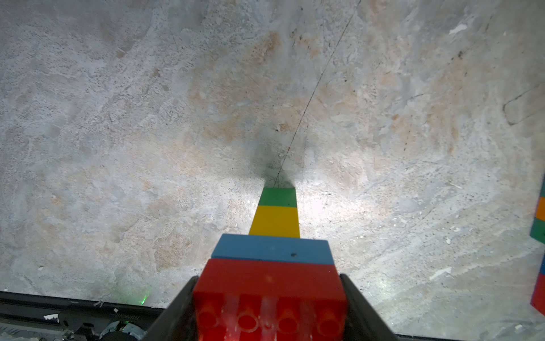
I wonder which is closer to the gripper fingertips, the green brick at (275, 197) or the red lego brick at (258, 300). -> the red lego brick
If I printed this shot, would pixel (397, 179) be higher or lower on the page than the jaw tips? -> higher
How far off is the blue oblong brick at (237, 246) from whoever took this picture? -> 0.103 m
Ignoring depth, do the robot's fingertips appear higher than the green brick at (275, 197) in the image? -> no
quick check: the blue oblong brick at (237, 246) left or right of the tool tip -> left
